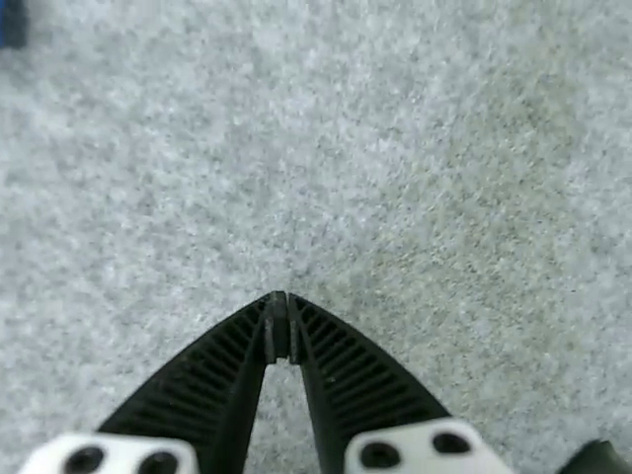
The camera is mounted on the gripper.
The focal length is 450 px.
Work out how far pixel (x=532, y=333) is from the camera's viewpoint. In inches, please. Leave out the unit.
5.8

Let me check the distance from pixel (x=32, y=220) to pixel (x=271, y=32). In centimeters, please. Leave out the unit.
7.8

